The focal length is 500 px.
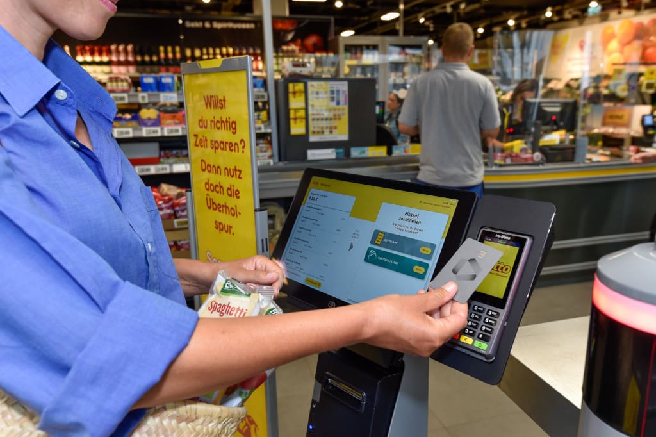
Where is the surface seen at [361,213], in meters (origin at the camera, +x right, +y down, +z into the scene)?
(0.07, -0.01, 1.12)

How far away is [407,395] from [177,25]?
557 centimetres

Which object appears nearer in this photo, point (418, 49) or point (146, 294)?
point (146, 294)

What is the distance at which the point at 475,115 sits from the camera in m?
3.38

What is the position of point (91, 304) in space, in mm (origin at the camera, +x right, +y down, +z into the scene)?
(-257, 93, 548)

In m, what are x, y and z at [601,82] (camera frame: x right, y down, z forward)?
(3.26, -1.62, 6.00)

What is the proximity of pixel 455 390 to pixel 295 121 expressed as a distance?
190 centimetres

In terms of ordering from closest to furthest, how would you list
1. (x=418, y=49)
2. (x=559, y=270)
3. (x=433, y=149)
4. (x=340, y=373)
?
(x=340, y=373) < (x=433, y=149) < (x=559, y=270) < (x=418, y=49)

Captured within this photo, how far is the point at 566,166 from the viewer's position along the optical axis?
159 inches

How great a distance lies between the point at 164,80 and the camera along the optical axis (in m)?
3.63

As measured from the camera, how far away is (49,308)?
515 mm

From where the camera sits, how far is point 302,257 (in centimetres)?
120

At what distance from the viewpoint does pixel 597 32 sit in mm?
9031

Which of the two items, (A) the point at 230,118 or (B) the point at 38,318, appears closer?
(B) the point at 38,318

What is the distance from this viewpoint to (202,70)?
1884 mm

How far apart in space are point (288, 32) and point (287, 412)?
16.7 feet

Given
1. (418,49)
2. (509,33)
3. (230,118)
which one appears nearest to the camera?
(230,118)

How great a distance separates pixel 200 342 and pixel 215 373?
43mm

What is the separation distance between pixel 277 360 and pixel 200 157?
59.5 inches

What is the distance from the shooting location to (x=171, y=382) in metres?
0.58

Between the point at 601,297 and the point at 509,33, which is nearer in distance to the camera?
the point at 601,297

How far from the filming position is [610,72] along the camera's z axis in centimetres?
739

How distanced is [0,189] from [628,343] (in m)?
0.84
